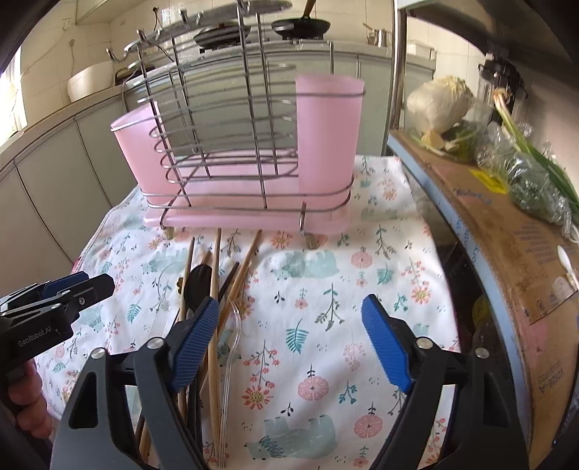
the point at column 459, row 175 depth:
308 mm
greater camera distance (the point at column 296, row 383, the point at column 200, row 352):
the point at column 296, row 383
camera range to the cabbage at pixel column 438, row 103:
299 mm
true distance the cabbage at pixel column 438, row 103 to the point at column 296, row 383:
489 mm
